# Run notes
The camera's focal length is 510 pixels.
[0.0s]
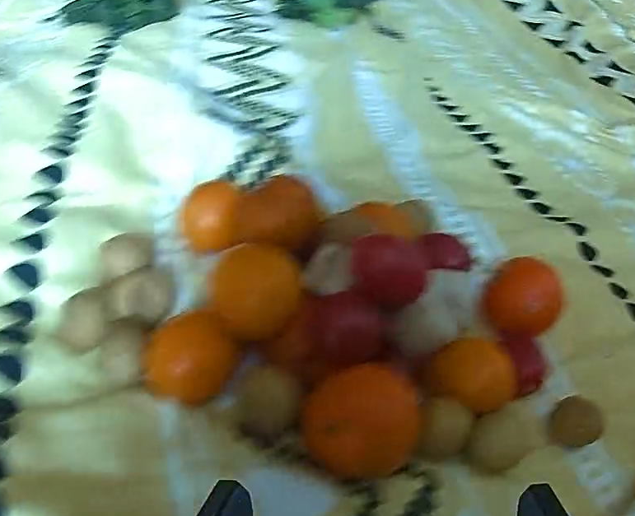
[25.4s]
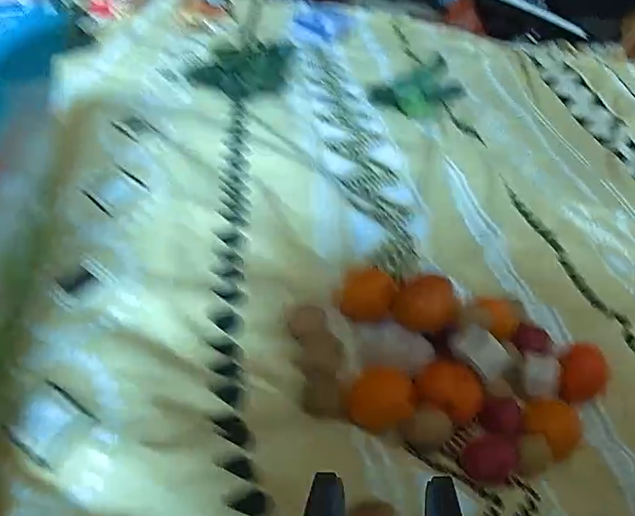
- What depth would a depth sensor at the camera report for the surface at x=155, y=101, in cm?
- around 49.2 centimetres
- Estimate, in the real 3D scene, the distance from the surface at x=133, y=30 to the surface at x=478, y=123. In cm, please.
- around 54.6 centimetres
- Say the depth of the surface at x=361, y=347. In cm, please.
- around 30.7 centimetres
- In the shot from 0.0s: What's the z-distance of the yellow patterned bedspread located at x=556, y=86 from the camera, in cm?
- around 56.0 centimetres
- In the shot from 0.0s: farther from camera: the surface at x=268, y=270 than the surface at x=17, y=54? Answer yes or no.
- no
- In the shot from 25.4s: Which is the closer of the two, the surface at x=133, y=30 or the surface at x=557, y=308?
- the surface at x=557, y=308
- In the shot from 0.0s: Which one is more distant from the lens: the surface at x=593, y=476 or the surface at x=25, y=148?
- the surface at x=25, y=148
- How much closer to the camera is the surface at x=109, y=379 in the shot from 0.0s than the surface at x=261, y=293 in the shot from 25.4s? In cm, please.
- 12.7 centimetres
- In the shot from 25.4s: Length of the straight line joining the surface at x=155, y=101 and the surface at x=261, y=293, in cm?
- around 29.5 centimetres
